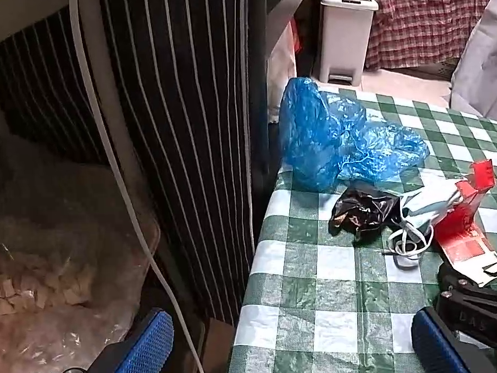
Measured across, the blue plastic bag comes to 12.4 cm.
